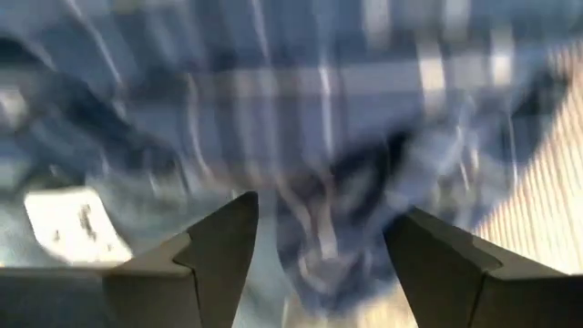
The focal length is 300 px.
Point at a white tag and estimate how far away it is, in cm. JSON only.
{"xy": [76, 233], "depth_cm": 14.0}
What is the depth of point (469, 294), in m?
0.060
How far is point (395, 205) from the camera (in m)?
0.094
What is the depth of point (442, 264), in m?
0.069
